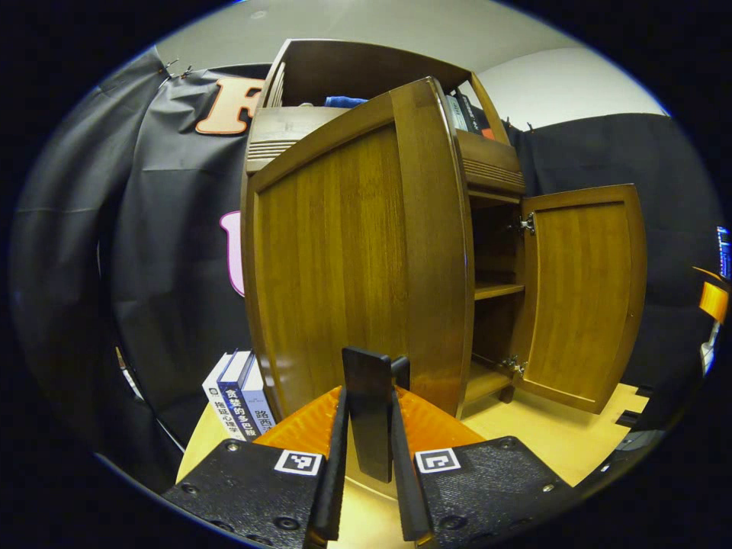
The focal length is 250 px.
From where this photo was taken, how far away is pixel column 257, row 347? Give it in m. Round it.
0.32 m.
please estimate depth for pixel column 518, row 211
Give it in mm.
459 mm.
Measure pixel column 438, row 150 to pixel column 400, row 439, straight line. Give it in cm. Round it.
15 cm.
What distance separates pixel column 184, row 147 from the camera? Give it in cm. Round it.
47 cm.
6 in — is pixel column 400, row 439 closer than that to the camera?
Yes.
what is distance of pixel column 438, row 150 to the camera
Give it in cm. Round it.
11 cm.
